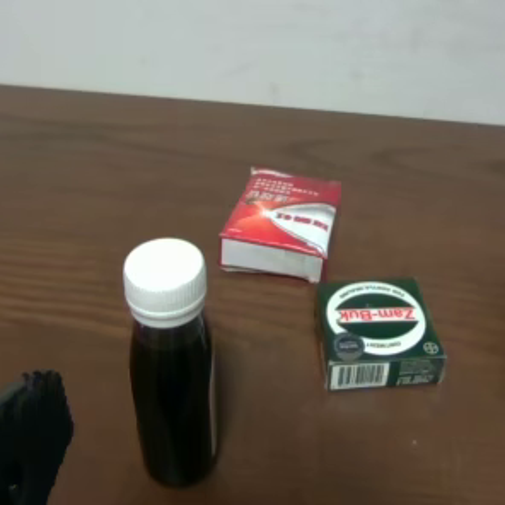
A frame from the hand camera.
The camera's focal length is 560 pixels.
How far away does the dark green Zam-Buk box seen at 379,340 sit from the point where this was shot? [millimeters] 295 millimeters
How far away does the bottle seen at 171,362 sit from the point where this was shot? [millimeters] 208 millimeters
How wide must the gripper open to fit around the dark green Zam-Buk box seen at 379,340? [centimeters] 6.1 centimeters
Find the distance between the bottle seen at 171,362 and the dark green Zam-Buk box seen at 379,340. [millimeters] 124 millimeters
